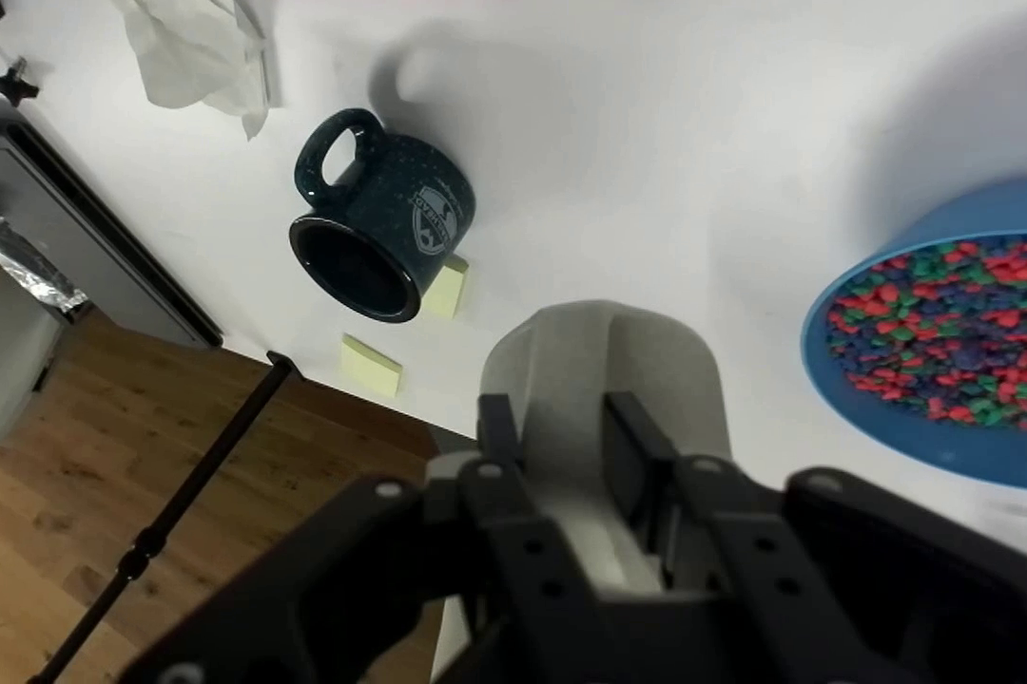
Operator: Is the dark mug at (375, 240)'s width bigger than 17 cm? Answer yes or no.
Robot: No
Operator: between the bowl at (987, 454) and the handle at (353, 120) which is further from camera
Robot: The handle
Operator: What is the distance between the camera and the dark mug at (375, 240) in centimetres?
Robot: 44 cm
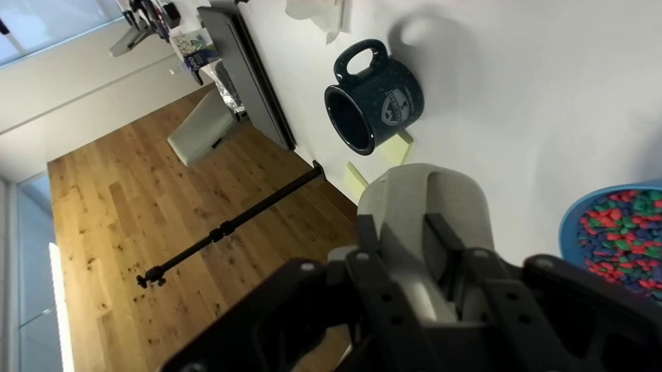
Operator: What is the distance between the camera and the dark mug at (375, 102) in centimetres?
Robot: 46 cm
